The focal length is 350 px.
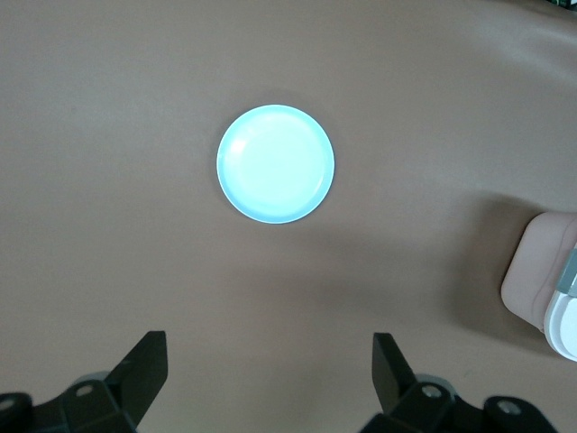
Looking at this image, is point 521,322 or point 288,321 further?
point 521,322

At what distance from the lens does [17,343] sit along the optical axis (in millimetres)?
565

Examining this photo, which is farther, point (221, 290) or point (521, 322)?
point (521, 322)

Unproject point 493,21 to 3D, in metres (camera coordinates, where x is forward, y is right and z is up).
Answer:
(0.575, 0.336, 0.330)

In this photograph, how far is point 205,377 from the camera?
1.983 feet

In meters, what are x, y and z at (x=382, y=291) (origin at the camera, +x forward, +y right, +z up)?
(0.618, 0.162, -0.127)

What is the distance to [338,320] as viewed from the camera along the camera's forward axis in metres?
0.616

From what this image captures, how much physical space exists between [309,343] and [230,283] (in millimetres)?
177

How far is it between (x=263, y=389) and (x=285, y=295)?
0.177 metres

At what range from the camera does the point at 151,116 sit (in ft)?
1.773

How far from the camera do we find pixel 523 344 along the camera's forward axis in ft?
2.169

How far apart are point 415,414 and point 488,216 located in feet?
2.027

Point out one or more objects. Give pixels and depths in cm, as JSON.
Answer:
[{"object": "light blue plate", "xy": [276, 162], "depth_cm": 56.1}]

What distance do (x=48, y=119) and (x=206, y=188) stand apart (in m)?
0.258

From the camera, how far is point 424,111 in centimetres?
58.4

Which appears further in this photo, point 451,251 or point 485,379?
point 485,379

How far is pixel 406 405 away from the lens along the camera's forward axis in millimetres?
99

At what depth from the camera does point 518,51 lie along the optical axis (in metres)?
0.586
